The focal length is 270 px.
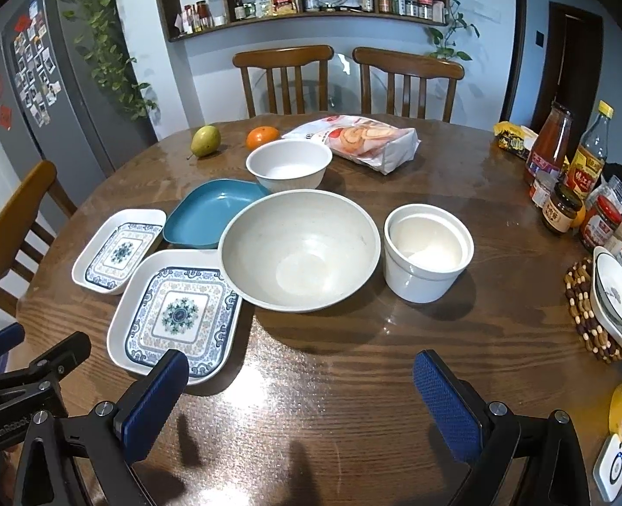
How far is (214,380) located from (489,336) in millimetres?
267

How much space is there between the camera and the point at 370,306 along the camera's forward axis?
25.0cm

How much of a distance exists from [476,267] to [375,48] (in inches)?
38.77

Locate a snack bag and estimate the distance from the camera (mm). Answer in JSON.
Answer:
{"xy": [365, 141], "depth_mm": 370}

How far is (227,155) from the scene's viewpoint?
18.75 inches

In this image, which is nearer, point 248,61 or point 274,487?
point 274,487

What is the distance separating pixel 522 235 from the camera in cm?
30.5

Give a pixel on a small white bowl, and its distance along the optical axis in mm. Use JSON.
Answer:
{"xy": [289, 165], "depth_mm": 399}

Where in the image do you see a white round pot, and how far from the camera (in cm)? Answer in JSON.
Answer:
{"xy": [428, 252], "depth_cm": 26.8}

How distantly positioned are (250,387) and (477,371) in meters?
0.21

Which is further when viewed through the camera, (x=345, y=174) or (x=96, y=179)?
(x=96, y=179)

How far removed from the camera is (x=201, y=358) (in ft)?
0.71

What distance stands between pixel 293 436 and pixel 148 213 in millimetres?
355

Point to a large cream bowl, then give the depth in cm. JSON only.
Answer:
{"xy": [300, 248], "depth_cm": 28.7}

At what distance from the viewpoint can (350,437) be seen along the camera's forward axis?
0.561ft

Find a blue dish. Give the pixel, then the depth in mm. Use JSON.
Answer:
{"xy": [208, 211], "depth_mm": 350}

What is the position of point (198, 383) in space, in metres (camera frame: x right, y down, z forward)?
(-0.100, 0.115, 0.204)

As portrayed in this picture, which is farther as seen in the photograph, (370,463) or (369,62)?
(369,62)

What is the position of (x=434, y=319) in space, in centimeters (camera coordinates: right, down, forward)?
(12.1, 6.3, 23.5)

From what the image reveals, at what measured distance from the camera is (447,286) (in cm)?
22.2

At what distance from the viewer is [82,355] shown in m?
0.11

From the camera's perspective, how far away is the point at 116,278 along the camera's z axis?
0.937 feet
